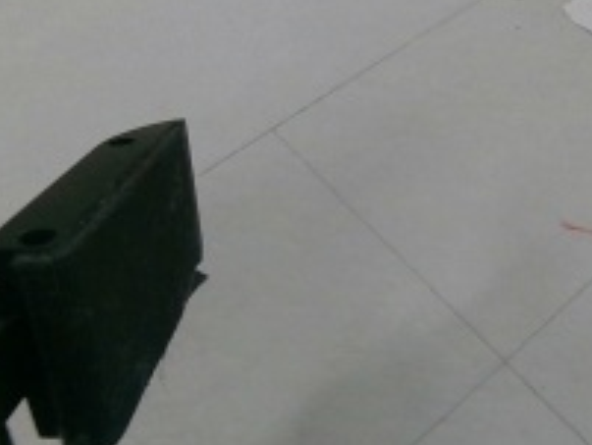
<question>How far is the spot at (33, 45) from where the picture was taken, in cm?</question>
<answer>21 centimeters</answer>
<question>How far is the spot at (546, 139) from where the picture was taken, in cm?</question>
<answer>17 centimeters</answer>
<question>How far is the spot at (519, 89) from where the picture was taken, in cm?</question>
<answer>18 centimeters</answer>
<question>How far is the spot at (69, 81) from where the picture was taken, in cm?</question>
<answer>20 centimeters</answer>
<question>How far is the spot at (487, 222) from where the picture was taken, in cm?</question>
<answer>15 centimeters</answer>
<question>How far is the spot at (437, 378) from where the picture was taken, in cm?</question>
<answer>14 centimeters</answer>
